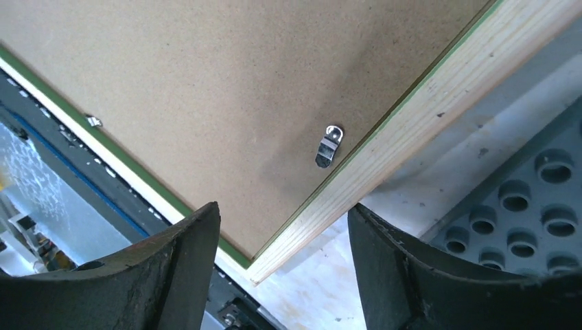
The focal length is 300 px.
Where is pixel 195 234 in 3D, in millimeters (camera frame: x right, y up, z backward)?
(-35, -25, -109)

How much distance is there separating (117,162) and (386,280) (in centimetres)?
23.3

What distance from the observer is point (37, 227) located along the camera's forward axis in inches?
26.93

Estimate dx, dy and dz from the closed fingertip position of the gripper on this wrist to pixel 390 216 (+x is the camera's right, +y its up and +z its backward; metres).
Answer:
(0.055, -0.005, -0.003)

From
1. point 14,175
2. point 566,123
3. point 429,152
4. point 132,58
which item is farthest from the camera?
point 14,175

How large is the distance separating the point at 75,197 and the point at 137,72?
324mm

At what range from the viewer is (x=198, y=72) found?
14.9 cm

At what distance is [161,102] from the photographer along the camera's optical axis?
0.585 ft

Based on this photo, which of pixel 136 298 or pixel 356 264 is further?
pixel 356 264

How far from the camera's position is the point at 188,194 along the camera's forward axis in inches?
8.84

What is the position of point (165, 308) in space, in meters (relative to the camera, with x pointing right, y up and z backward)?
(-0.035, -0.039, -0.082)

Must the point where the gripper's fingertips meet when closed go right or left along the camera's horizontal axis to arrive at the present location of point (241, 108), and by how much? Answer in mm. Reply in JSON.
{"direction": "left", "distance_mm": 21}

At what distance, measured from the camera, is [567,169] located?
97 millimetres

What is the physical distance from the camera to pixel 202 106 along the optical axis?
6.36 inches

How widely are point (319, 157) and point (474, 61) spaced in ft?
0.236

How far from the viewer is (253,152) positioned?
161mm

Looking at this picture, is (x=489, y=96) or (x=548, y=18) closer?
(x=548, y=18)

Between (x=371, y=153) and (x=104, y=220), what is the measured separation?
403mm

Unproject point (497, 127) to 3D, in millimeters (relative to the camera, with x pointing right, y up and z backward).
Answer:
(74, 14, -105)

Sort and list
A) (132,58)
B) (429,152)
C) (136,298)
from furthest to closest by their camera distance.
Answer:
(132,58) → (429,152) → (136,298)

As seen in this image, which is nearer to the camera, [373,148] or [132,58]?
[373,148]

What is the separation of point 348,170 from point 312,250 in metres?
0.098

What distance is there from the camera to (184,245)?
97mm

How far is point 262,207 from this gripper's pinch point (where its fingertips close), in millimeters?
39

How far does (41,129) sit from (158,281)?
0.371m

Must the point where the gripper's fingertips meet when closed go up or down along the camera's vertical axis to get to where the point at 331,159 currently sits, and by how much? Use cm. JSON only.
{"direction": "up", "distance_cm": 2.4}

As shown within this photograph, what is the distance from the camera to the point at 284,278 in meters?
0.244
